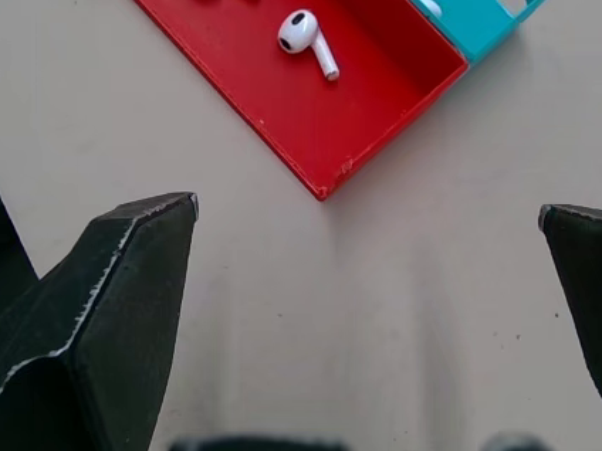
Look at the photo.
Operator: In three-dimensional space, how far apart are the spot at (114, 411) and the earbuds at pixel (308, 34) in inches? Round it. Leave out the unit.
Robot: 7
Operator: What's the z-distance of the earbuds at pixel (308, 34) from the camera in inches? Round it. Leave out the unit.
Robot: 9
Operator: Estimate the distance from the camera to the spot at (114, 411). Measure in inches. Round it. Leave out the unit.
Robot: 3
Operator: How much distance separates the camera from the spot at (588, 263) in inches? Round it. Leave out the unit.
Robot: 3
